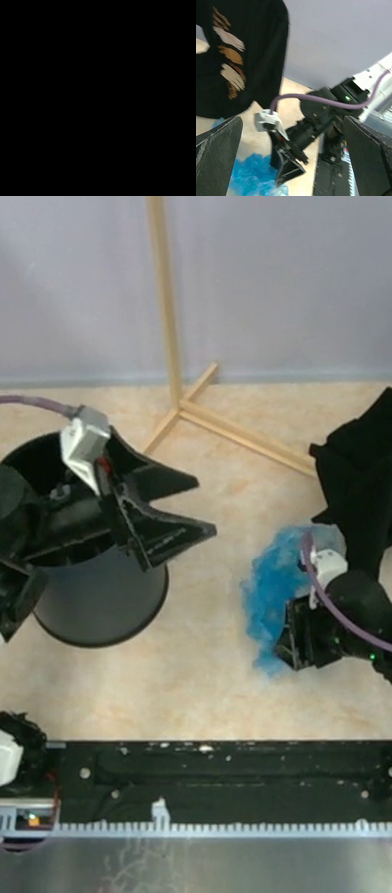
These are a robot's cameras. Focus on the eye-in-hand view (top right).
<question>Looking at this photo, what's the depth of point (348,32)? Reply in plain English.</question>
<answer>From the lens, point (348,32) is about 69.7 centimeters away.</answer>
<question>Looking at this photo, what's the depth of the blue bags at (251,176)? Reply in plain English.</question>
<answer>From the lens, the blue bags at (251,176) is about 42.9 centimeters away.</answer>
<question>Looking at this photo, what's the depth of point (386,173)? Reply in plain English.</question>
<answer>From the lens, point (386,173) is about 8.3 centimeters away.</answer>
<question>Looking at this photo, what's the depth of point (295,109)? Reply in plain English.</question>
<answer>From the lens, point (295,109) is about 69.5 centimeters away.</answer>
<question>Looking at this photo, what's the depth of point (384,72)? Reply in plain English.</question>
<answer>From the lens, point (384,72) is about 40.1 centimeters away.</answer>
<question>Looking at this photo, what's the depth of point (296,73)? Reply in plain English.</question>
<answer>From the lens, point (296,73) is about 86.7 centimeters away.</answer>
